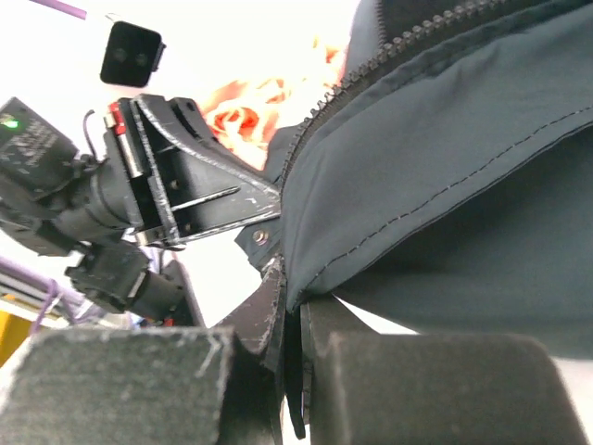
Tell me which of the surface at (x=129, y=153) and the surface at (x=188, y=320) sits nearer to the lens. Answer in JSON.
=> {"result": "surface at (x=129, y=153)"}
how far the surface at (x=188, y=320) from the surface at (x=129, y=153)
Give it in inches. Answer in JSON.
=> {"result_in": 12.6}
Could you work out the distance between the surface at (x=140, y=299) and the surface at (x=579, y=378) (inches)? Answer in JSON.
=> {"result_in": 18.1}
